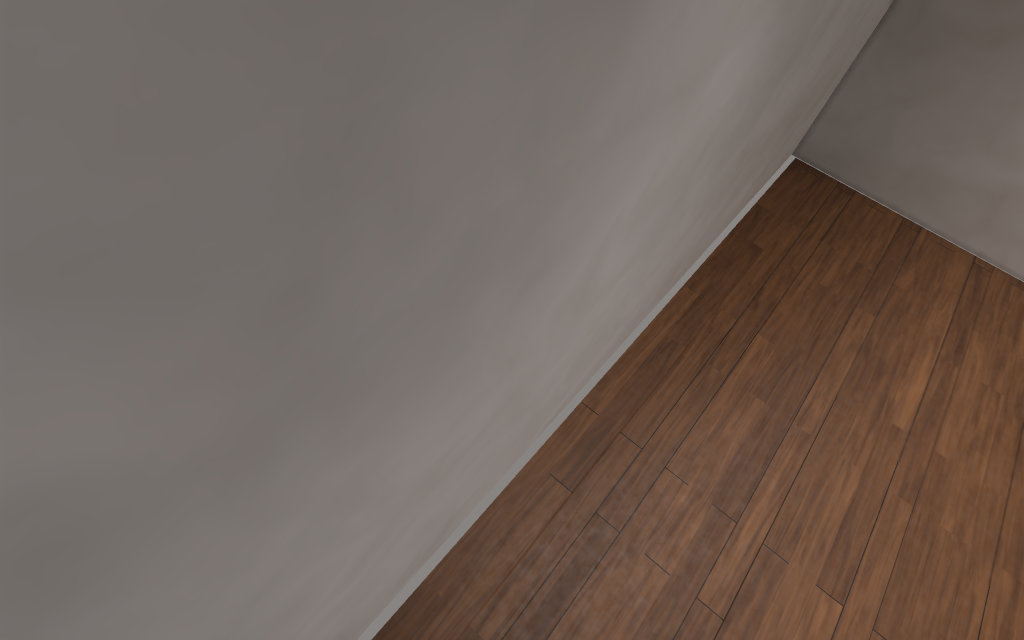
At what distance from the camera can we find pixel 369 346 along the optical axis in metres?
0.756

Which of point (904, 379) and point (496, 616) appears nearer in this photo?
point (496, 616)

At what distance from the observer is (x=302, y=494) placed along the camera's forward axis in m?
0.876

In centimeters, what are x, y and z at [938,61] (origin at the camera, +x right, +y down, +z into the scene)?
(267.7, -162.2, 349.7)

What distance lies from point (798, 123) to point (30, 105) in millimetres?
3852

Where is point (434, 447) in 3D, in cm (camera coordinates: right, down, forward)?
(-18.3, 30.1, 131.7)

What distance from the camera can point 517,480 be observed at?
8.208 ft

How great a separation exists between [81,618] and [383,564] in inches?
43.79

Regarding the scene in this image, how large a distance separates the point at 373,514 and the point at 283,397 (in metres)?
0.684

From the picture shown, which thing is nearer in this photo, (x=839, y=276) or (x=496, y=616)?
(x=496, y=616)

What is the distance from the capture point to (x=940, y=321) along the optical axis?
3.517m

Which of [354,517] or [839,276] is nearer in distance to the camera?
[354,517]

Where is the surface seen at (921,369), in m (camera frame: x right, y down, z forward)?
(2.391, 0.289, 3.254)

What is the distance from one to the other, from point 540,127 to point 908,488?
2996 millimetres

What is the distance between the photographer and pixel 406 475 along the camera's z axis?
127.2 centimetres

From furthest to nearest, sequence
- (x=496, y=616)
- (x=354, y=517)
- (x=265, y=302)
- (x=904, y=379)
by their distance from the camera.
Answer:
(x=904, y=379)
(x=496, y=616)
(x=354, y=517)
(x=265, y=302)

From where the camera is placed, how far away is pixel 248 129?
16.01 inches

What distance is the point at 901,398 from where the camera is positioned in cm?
310.4

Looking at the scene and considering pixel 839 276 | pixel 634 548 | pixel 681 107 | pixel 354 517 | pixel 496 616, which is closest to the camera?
pixel 354 517

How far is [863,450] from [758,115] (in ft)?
6.084

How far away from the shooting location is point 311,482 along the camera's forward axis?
0.876 m

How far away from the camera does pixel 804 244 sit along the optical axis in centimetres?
376.8

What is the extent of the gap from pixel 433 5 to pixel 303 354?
390 mm
